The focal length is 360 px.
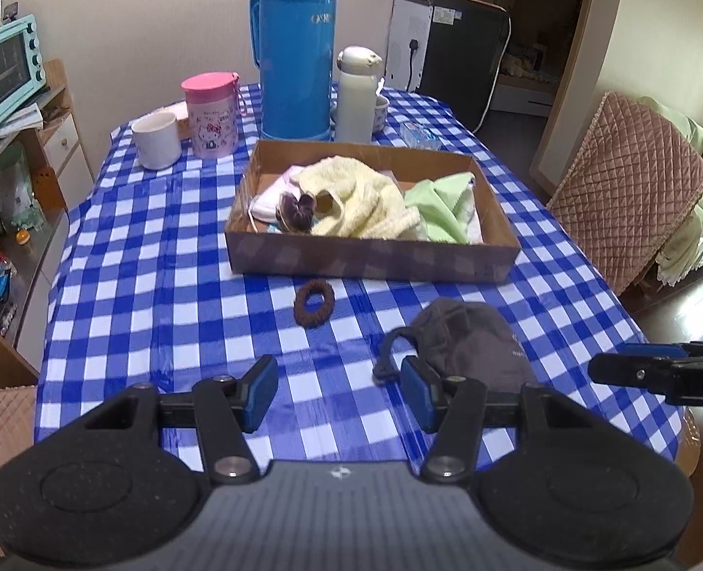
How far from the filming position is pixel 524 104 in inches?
115.89

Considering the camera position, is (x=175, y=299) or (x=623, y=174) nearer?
(x=175, y=299)

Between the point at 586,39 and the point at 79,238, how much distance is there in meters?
2.388

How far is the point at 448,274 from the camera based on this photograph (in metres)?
0.424

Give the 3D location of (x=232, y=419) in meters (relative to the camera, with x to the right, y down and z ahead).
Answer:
(-0.028, 0.032, 0.078)

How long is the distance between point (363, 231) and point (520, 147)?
2.662 m

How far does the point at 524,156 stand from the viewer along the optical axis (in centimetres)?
238.9

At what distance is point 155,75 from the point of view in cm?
98.9

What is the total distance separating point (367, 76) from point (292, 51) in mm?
128

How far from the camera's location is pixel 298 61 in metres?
0.485

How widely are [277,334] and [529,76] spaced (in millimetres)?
3622

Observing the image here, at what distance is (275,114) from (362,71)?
0.541 feet

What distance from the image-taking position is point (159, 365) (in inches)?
12.73

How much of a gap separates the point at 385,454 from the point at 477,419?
0.804 ft

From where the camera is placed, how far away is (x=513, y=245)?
39.3 cm

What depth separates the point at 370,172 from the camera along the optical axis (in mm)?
508

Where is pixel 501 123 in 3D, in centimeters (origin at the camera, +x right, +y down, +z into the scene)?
(133.7, -141.5, 276.9)

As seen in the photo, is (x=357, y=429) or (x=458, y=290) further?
(x=458, y=290)

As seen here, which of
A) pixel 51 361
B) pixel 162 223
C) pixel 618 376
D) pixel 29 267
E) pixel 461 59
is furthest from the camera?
pixel 461 59

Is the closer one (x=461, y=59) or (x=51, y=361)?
(x=51, y=361)

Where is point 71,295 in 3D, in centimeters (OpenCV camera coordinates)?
(-35.3, 1.6, 35.9)

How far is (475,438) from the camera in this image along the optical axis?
0.071 m

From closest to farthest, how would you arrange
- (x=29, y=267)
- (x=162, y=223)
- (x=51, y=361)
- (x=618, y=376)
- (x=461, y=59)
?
(x=618, y=376)
(x=51, y=361)
(x=162, y=223)
(x=29, y=267)
(x=461, y=59)
